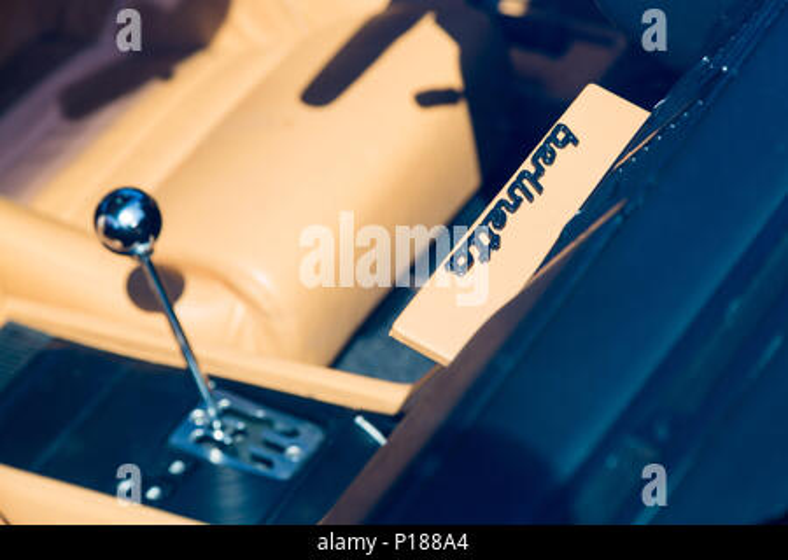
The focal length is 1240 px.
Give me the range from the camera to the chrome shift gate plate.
Maybe 0.963 m.
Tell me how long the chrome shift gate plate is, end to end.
around 0.110 m
